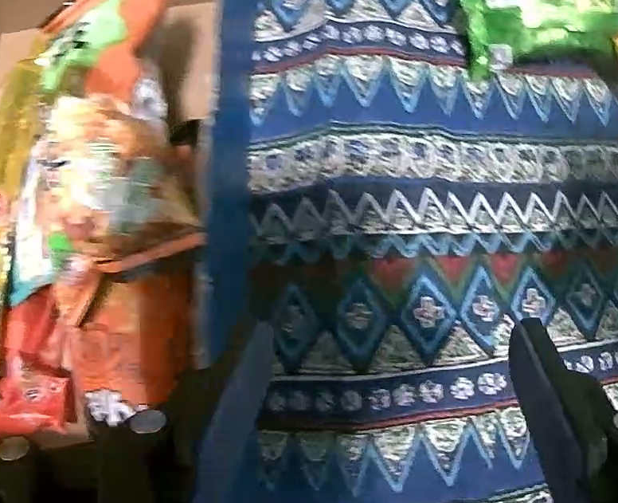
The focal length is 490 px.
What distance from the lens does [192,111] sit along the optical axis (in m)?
0.284

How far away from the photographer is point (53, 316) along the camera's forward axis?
23.7cm

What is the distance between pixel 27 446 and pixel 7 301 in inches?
7.68

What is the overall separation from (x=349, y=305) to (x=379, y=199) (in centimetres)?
5.8

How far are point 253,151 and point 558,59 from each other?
21.6cm

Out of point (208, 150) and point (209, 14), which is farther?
point (209, 14)

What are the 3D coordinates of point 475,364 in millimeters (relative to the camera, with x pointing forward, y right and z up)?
(240, 84, -61)

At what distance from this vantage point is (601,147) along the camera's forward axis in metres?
0.275

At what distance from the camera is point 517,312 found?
25.1 centimetres

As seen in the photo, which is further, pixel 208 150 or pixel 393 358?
pixel 393 358

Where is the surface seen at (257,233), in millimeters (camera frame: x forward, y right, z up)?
(267, -28, 9)

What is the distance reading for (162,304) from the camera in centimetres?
19.7

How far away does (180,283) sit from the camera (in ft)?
0.666

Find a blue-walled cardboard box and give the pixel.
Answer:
[231,157]

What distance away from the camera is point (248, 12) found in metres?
0.249

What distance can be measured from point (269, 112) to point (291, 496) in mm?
214

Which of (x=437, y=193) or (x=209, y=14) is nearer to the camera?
(x=437, y=193)

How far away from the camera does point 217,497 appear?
7.7 cm
